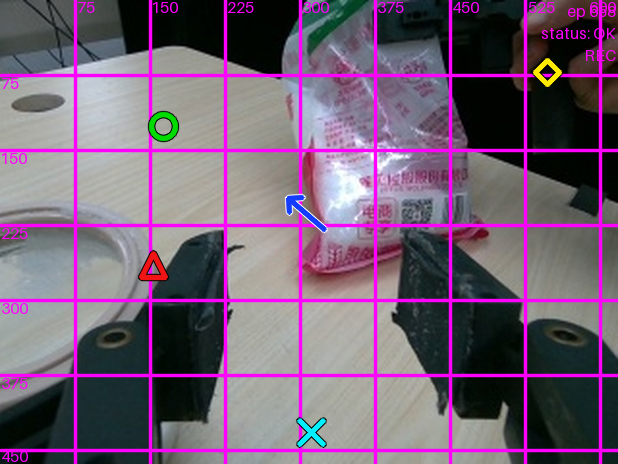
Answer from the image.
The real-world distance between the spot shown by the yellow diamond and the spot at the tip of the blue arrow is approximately 189 millimetres.
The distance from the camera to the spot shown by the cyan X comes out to 181 millimetres.
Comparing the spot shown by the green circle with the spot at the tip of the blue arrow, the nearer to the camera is the spot at the tip of the blue arrow.
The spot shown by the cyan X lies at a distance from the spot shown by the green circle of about 317 millimetres.
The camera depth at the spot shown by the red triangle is 122 millimetres.
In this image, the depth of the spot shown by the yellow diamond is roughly 273 millimetres.
